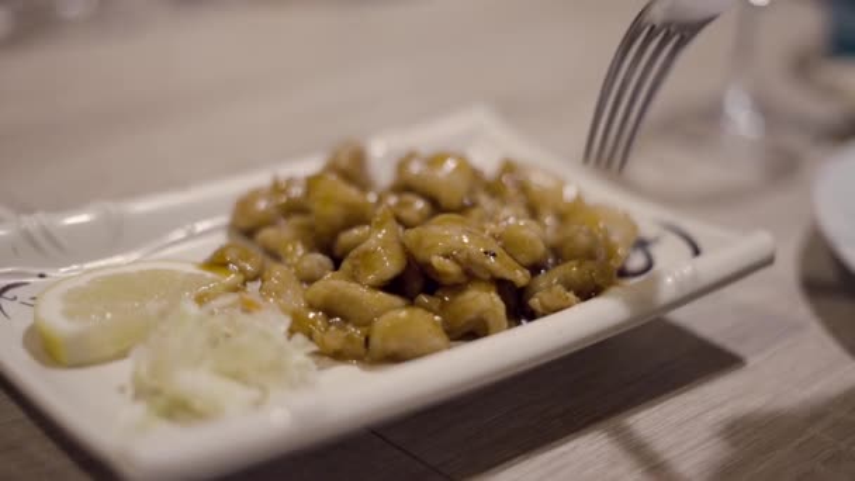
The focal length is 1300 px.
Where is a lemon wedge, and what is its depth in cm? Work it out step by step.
Location: (111, 308)
Endpoints: (41, 336), (211, 272)
Size in pixels = sqrt((211 - 41)^2 + (336 - 272)^2) = 182 px
Real size ≈ 5.3 cm
Distance from the camera = focal length * real size / size in pixels = 1300 * 5.3 / 182 = 37.9 cm
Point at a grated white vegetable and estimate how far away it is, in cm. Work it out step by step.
Location: (218, 360)
Endpoints: (132, 377), (311, 343)
Size in pixels = sqrt((311 - 132)^2 + (377 - 343)^2) = 182 px
Real size ≈ 4.9 cm
Distance from the camera = focal length * real size / size in pixels = 1300 * 4.9 / 182 = 35.0 cm
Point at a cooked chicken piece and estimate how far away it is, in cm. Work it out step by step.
Location: (460, 252)
Endpoints: (404, 234), (529, 276)
Size in pixels = sqrt((529 - 404)^2 + (276 - 234)^2) = 132 px
Real size ≈ 3.9 cm
Distance from the camera = focal length * real size / size in pixels = 1300 * 3.9 / 132 = 38.4 cm
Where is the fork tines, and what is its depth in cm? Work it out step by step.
Location: (633, 87)
Endpoints: (595, 165), (664, 24)
Size in pixels = sqrt((664 - 595)^2 + (165 - 24)^2) = 157 px
Real size ≈ 5.2 cm
Distance from the camera = focal length * real size / size in pixels = 1300 * 5.2 / 157 = 43.1 cm
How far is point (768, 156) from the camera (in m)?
0.586
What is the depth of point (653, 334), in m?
0.428
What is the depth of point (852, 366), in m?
0.415
